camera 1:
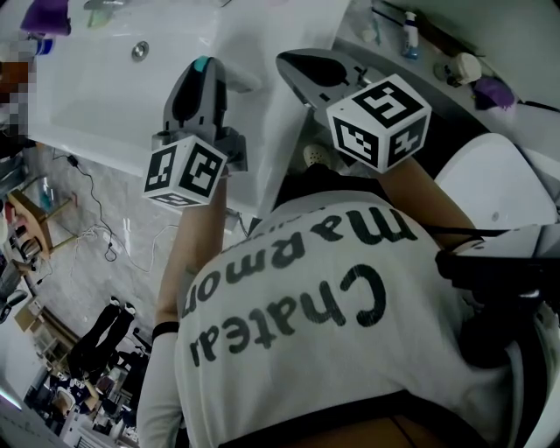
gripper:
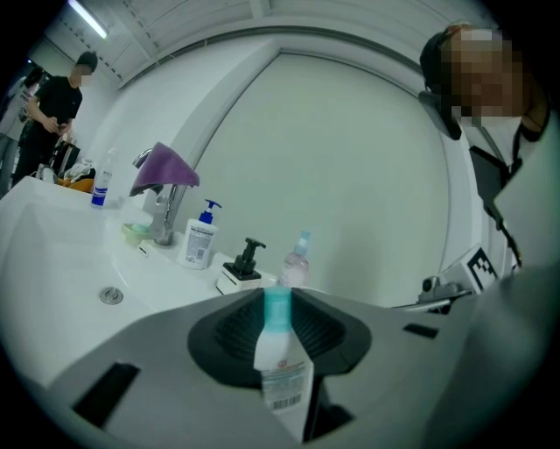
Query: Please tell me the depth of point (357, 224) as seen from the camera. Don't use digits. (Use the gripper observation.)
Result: Fifty-four centimetres
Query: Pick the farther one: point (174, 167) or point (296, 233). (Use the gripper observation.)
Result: Point (296, 233)
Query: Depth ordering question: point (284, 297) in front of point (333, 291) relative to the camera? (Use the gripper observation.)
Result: Yes
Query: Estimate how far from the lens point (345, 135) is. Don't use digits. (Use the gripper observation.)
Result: Fifty-eight centimetres
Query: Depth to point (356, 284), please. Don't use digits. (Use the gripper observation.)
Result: Fifty-one centimetres
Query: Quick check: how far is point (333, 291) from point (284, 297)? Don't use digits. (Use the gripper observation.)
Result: Fifty-two centimetres
